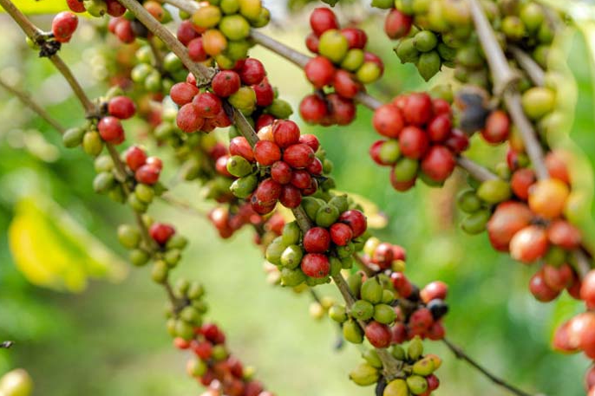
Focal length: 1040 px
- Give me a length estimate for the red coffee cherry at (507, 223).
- 2cm
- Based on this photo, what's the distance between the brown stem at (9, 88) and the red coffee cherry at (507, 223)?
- 29cm
